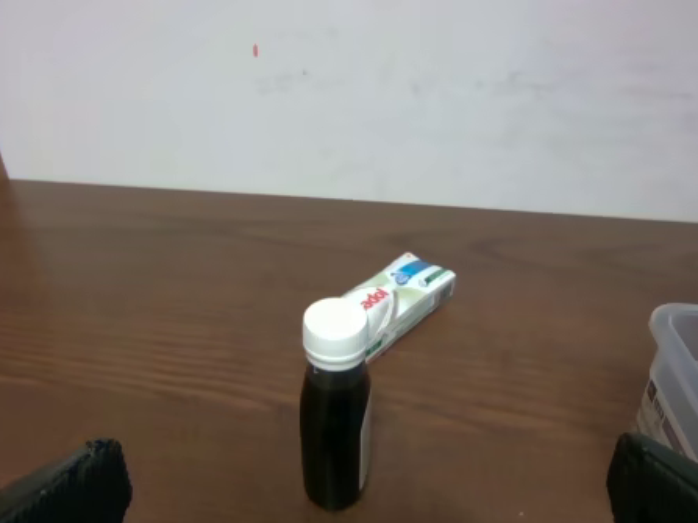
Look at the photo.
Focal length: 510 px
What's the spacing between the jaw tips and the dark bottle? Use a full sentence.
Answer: The separation between the fingertips and the dark bottle measures 139 mm.
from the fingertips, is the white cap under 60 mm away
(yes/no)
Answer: No.
